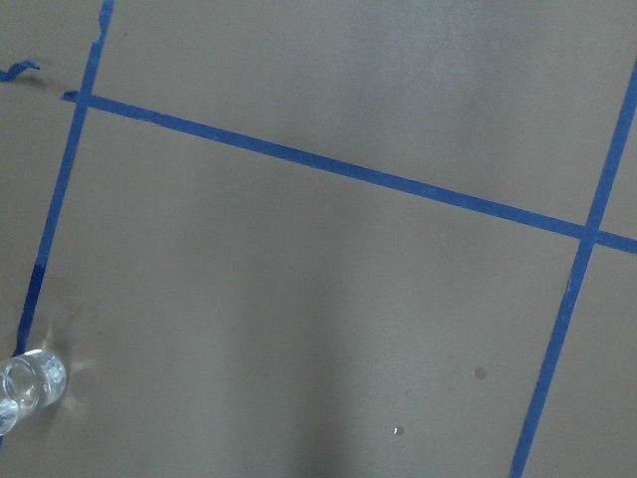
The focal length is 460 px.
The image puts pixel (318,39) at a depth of 351mm.
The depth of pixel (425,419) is 351mm.
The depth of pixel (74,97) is 368mm.
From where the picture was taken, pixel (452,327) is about 347mm away.
